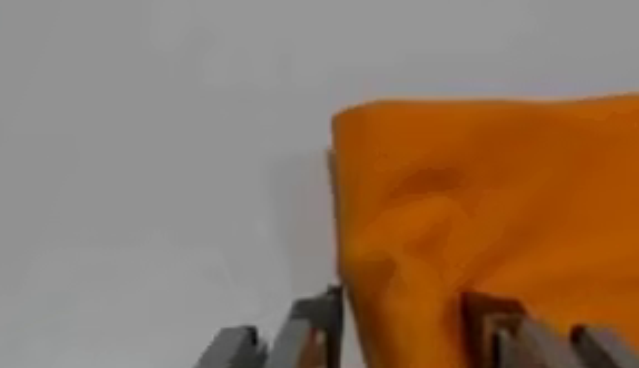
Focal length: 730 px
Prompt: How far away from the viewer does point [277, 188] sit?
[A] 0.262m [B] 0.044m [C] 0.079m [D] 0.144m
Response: [A]

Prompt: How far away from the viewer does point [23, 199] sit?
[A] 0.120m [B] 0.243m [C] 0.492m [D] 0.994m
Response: [B]

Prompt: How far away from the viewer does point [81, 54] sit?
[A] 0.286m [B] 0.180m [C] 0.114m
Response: [A]

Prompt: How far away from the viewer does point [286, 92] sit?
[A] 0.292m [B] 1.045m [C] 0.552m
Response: [A]

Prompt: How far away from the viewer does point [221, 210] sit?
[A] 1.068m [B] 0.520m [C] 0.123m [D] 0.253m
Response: [D]

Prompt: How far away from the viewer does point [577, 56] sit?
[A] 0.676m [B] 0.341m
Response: [B]

